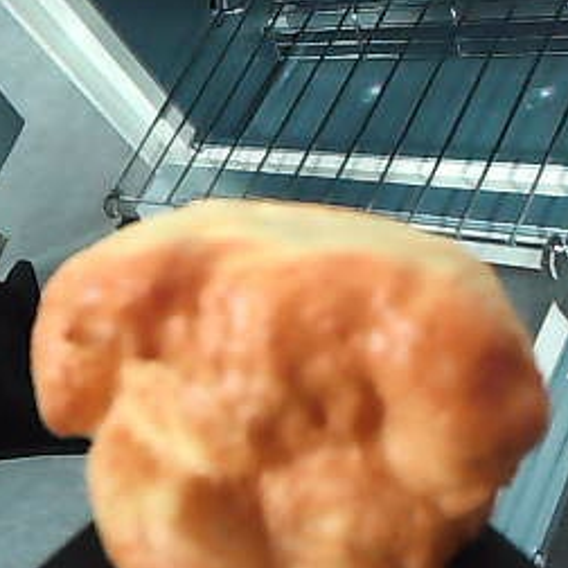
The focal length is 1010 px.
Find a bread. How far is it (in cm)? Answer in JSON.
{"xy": [300, 384], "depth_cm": 8.4}
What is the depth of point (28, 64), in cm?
83.4
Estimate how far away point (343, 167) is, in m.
0.498
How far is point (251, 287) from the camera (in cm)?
8.6
